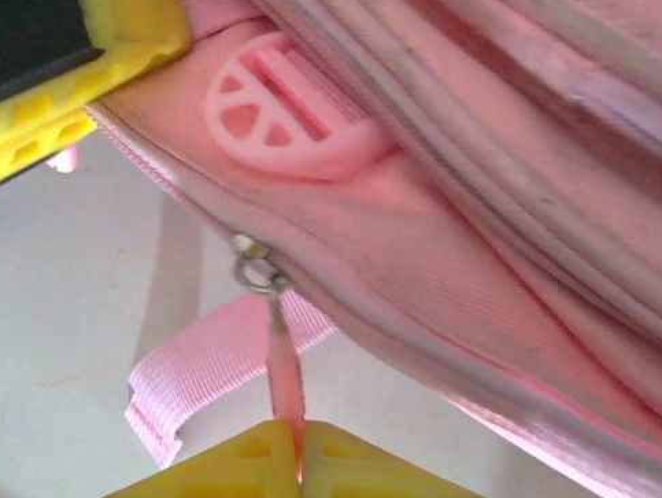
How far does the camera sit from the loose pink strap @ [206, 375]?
Maybe 7 inches.

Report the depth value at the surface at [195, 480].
It's roughly 3 inches from the lens.

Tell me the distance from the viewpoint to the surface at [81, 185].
9 inches from the camera.

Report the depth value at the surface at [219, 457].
Close to 3 inches.

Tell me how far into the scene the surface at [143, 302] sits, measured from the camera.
8 inches or so.

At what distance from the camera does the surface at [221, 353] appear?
7 inches or so.

